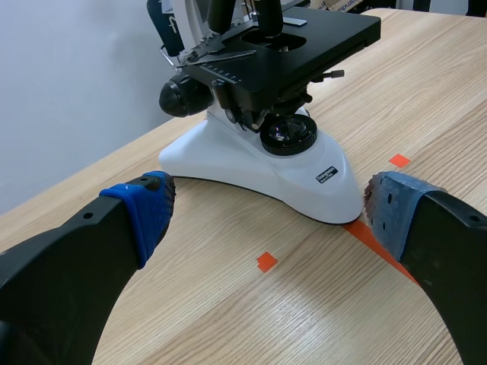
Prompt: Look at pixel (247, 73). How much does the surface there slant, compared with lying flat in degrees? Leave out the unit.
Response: 2

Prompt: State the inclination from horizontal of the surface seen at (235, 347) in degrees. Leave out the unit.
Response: 0

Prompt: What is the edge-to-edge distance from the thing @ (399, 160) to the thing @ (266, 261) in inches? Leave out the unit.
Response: 7.7

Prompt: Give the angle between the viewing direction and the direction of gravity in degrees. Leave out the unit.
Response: 47

